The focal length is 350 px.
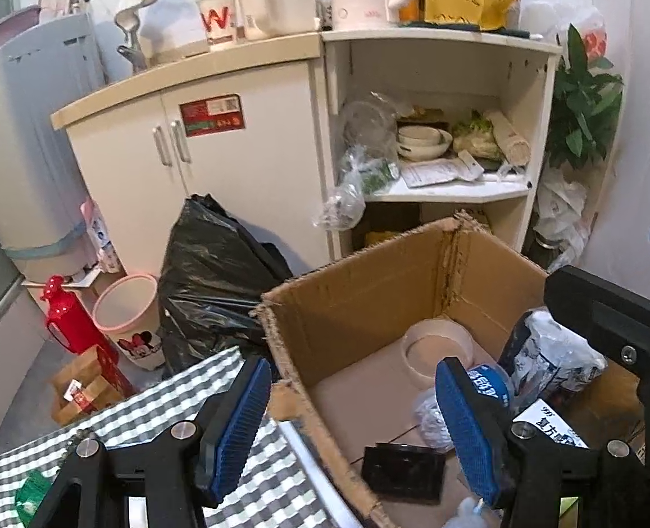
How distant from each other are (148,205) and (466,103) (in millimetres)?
947

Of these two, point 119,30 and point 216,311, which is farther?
point 119,30

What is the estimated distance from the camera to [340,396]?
348mm

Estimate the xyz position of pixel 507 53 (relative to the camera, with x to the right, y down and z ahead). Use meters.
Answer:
(0.490, -0.594, 0.735)

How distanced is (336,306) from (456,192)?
53.4 centimetres

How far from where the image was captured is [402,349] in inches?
14.34

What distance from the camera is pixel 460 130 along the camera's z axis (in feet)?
2.742

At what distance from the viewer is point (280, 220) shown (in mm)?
794

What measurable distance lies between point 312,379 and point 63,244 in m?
0.935

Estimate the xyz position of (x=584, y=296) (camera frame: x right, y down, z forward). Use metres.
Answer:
(0.073, 0.009, 0.077)

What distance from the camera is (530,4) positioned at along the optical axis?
1.905 feet

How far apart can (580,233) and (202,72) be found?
1115mm

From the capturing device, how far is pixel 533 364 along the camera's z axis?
0.786ft

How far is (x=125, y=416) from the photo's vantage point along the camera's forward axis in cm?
30.2

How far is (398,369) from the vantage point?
36.5 cm

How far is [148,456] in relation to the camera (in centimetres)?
6.4

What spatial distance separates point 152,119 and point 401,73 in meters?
0.691

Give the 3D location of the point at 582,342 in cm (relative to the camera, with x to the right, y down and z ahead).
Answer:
(20.3, 6.1, 21.3)

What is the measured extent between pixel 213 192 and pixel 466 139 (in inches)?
25.17

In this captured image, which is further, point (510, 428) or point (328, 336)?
point (328, 336)

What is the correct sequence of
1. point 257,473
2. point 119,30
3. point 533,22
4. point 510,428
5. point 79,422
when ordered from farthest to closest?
1. point 119,30
2. point 533,22
3. point 79,422
4. point 257,473
5. point 510,428

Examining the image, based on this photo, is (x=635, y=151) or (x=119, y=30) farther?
(x=119, y=30)

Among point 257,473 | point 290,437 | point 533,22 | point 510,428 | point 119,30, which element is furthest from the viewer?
point 119,30
